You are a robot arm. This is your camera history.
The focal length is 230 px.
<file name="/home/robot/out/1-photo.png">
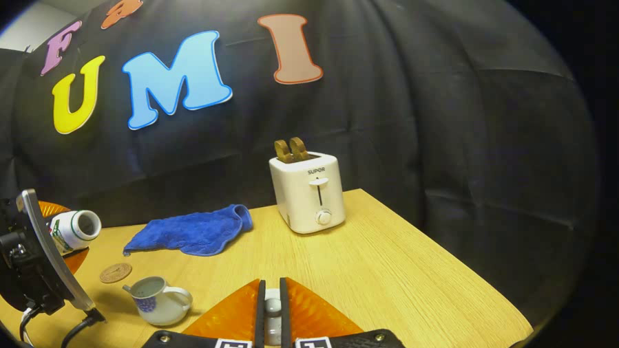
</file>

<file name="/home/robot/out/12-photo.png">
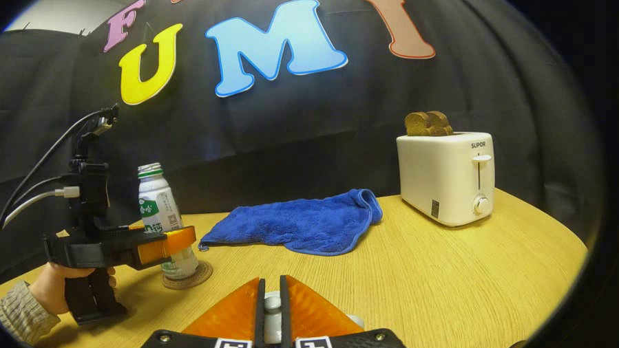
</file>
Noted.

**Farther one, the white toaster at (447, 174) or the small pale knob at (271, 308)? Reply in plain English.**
The white toaster is farther.

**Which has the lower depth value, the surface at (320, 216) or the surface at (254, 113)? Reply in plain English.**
The nearer one is the surface at (320, 216).

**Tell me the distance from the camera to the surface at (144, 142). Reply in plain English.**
Depth: 58.7 cm.

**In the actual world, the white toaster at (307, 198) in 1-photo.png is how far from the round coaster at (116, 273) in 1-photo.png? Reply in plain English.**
I'd say 46.5 cm.

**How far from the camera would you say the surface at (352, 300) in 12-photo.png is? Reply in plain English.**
Roughly 19.6 cm.

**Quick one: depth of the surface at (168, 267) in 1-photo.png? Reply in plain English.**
34.4 cm.

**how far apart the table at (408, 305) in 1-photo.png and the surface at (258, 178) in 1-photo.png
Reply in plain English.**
My estimate is 56.9 cm.

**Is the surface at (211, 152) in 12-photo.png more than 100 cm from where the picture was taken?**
no

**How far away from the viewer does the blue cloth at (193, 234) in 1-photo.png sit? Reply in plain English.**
Depth: 46.1 cm.

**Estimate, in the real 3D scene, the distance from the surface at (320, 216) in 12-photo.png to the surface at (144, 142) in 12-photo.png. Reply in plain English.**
63.4 cm

